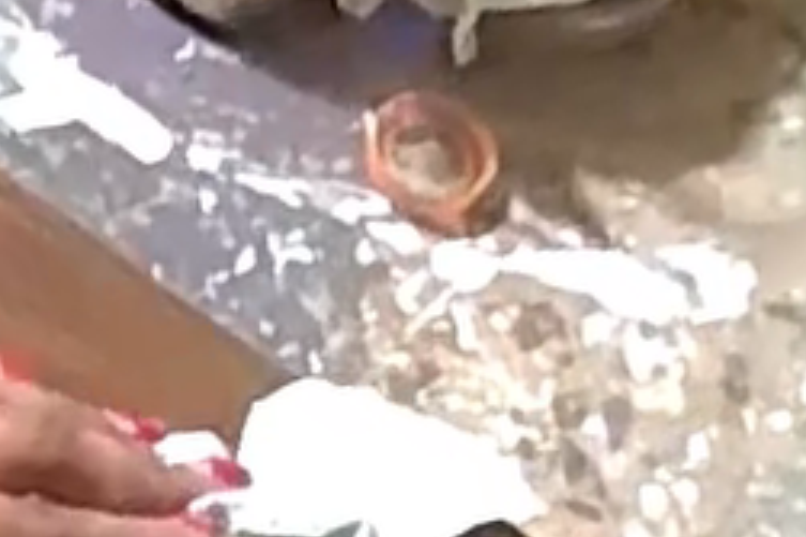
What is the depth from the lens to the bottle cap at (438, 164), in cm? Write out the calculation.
Edges: (430, 91), (430, 234)
True size across the view ≈ 4.5 cm
Apparent size = 234 − 91 = 143 px
Focal length ≈ 2120 px
Distance = focal length × true size / apparent size = 2120 × 4.5 / 143 = 66.7 cm
